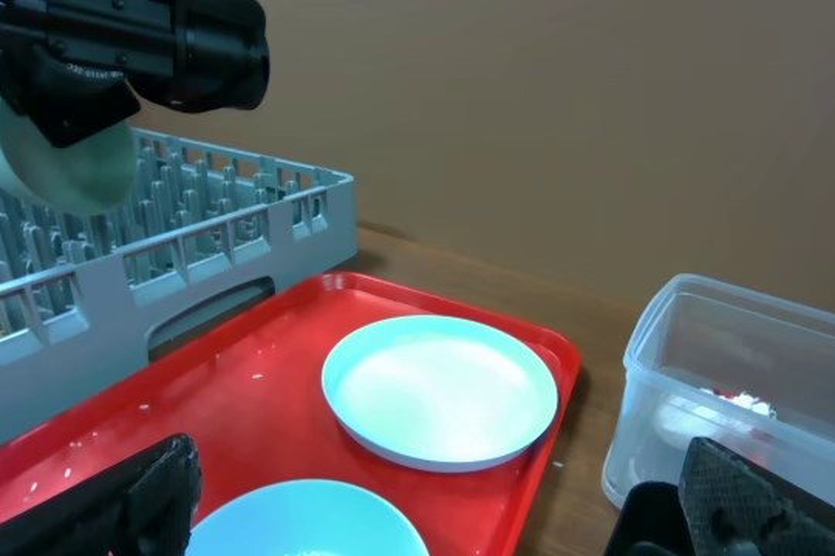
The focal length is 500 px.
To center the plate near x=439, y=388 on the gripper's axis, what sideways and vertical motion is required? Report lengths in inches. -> 0.1 inches left and 7.2 inches down.
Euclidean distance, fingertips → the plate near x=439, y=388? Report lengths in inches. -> Roughly 12.7 inches.
